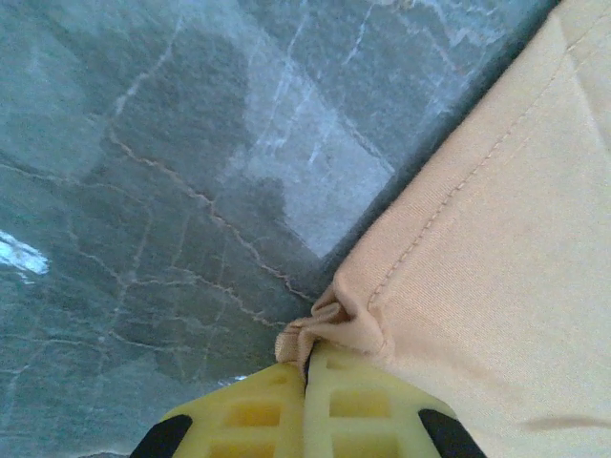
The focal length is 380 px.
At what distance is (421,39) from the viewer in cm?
8.3

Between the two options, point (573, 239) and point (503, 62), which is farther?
point (573, 239)

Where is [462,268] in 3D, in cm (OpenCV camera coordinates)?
(4.5, 1.1, 10.5)

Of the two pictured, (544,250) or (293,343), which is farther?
(544,250)

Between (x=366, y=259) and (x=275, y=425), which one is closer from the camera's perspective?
(x=275, y=425)

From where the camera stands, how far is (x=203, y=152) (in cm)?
7.6

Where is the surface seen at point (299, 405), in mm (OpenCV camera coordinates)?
(0, 33, 70)

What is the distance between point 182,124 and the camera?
74mm

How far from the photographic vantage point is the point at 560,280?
122 millimetres

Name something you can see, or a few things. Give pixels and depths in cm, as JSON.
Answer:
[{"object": "t-shirt", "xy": [497, 258], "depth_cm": 10.9}]

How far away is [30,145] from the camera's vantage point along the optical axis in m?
0.067

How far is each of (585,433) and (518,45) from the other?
159 mm

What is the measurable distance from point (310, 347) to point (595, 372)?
0.424ft

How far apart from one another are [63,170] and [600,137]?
0.138m

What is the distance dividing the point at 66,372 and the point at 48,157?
0.155 feet

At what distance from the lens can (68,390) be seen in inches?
3.29

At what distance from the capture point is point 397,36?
81 millimetres

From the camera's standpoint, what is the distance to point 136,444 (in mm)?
93
